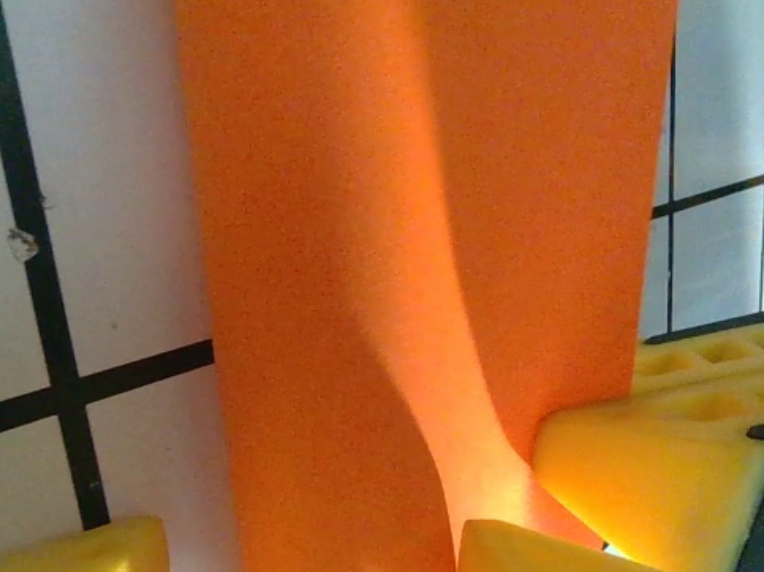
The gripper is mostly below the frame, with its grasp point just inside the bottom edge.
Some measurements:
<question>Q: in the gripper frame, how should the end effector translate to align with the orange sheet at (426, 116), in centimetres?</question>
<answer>right 1.5, then up 6.0</answer>
